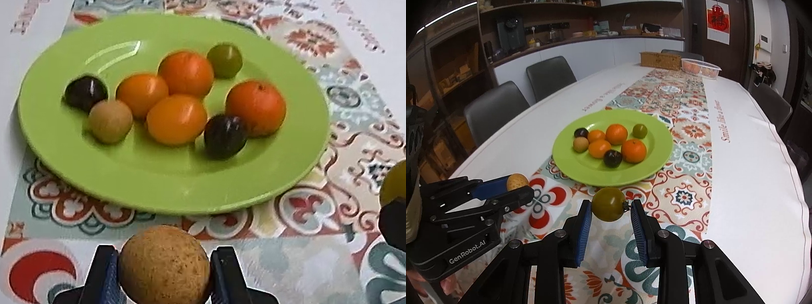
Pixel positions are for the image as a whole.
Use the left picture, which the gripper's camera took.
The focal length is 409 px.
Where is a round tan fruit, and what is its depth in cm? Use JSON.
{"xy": [164, 268], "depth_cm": 10.7}
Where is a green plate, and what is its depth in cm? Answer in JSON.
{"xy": [103, 172], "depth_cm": 22.9}
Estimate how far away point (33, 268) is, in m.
0.200
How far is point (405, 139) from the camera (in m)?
0.291
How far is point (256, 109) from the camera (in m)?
0.253
